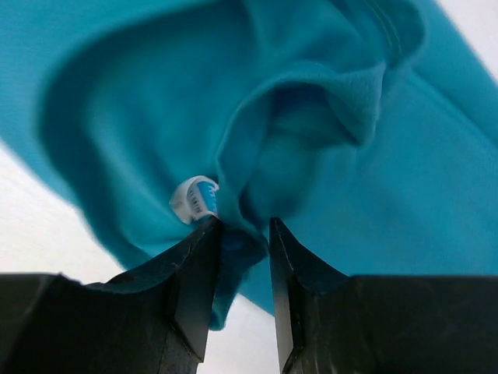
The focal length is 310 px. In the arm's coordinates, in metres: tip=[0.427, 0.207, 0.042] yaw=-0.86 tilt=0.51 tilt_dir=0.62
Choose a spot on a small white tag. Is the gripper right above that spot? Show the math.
Small white tag: at (194, 199)
Spot straight below the gripper: (243, 224)
Gap right in the picture ≈ -0.024 m
Gap up in the picture ≈ 0.011 m
Picture right, in the arm's axes = (cos(yaw), sin(yaw)) = (cos(-0.86), sin(-0.86)) = (0.652, -0.758)
Picture up, in the arm's axes = (-sin(yaw), cos(yaw)) = (0.758, 0.652)
Move = gap right × picture right + gap up × picture up = -0.024 × (0.652, -0.758) + 0.011 × (0.758, 0.652) = (-0.007, 0.025) m
Goal = tip + move = (0.427, 0.207) + (-0.007, 0.025) = (0.420, 0.232) m
Distance to move = √((-0.007)² + 0.025²) = 0.026 m
Lined up (within 0.02 m)? 0.026 ≥ 0.02, so no
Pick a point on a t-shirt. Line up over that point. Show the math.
T-shirt: at (389, 156)
Spot straight below the gripper: (243, 224)
Gap right in the picture ≈ 0.076 m
Gap up in the picture ≈ 0.028 m
Picture right, in the arm's axes = (cos(yaw), sin(yaw)) = (cos(-0.86), sin(-0.86)) = (0.652, -0.758)
Picture up, in the arm's axes = (-sin(yaw), cos(yaw)) = (0.758, 0.652)
Move = gap right × picture right + gap up × picture up = 0.076 × (0.652, -0.758) + 0.028 × (0.758, 0.652) = (0.071, -0.039) m
Goal = tip + move = (0.427, 0.207) + (0.071, -0.039) = (0.498, 0.168) m
Distance to move = √(0.071² + (-0.039)²) = 0.081 m
Lined up before the move (within 0.02 m)? 0.081 ≥ 0.02, so no
